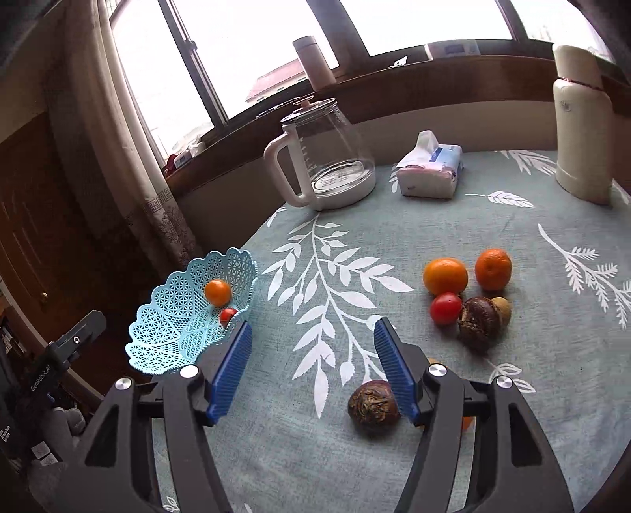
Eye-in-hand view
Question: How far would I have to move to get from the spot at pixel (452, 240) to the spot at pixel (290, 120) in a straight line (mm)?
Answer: 311

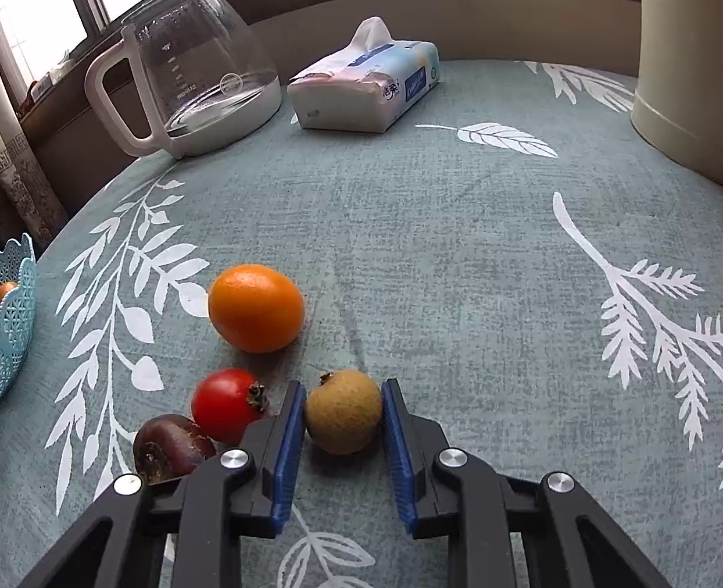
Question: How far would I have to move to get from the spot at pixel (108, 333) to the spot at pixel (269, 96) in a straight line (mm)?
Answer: 289

